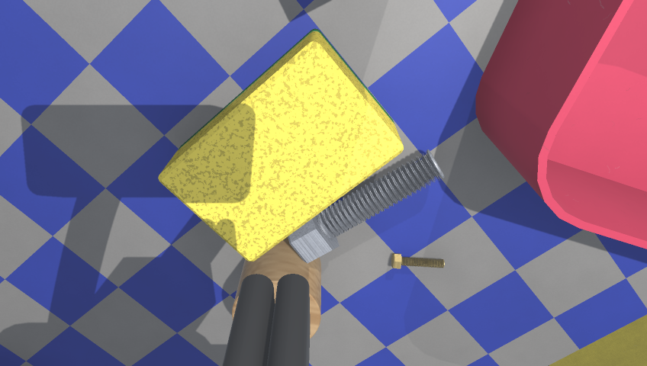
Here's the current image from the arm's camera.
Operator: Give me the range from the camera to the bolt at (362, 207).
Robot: 0.229 meters
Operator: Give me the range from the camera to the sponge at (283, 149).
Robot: 0.196 meters
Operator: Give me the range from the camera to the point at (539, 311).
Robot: 0.279 meters
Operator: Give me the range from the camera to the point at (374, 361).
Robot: 0.297 meters
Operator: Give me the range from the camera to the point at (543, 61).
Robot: 0.168 meters
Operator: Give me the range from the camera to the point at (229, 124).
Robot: 0.191 meters
